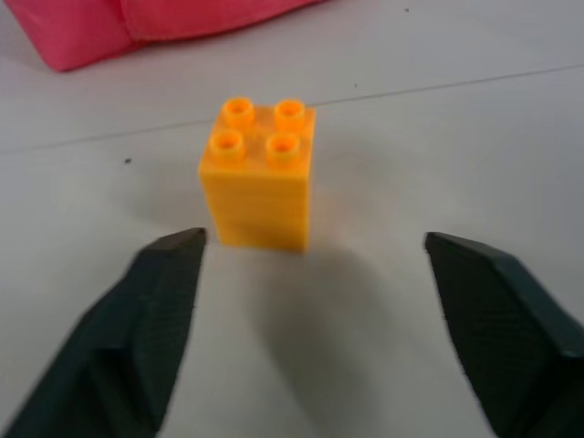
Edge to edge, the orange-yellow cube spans 3.4 centimeters.
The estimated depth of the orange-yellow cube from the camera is 11.0 centimeters.
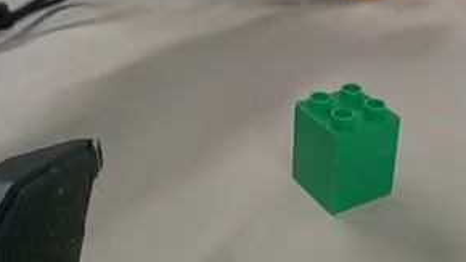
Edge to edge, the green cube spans 4.4 centimeters.
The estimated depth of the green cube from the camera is 24.6 centimeters.
